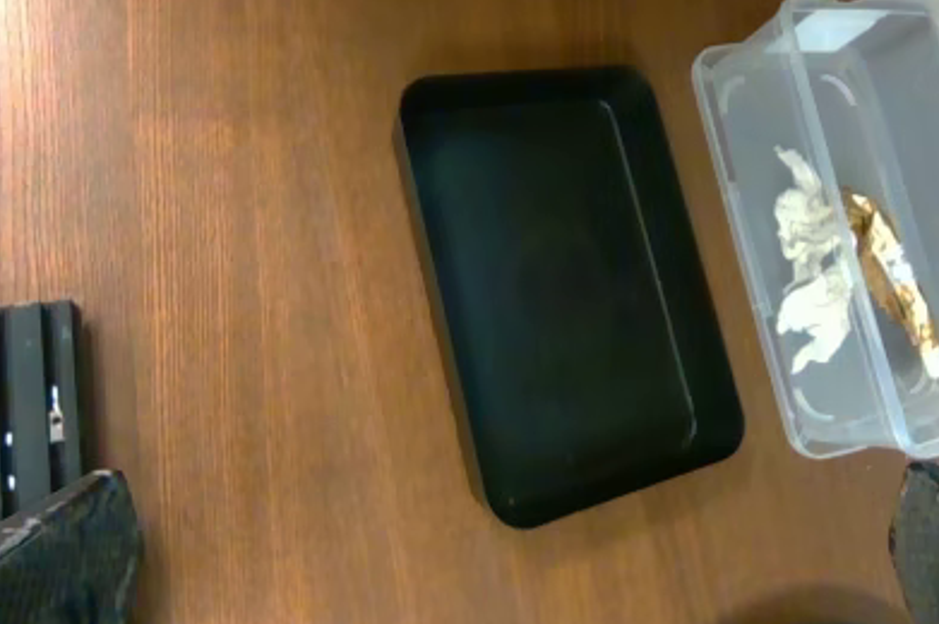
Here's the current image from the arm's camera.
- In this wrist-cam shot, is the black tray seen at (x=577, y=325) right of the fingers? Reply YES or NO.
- YES
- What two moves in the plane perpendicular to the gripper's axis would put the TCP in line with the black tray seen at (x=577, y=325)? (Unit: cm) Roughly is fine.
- The alignment correction needed for the black tray seen at (x=577, y=325) in gripper coordinates is 3cm to the right and 21cm down.
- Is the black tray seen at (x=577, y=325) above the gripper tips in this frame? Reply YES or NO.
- YES.
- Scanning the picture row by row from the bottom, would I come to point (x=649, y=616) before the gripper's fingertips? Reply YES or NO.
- YES.
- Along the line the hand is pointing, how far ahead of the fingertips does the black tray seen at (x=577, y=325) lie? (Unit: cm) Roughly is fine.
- Counting only the direction the gripper points, the black tray seen at (x=577, y=325) is ahead of the jaw tips by 37cm.
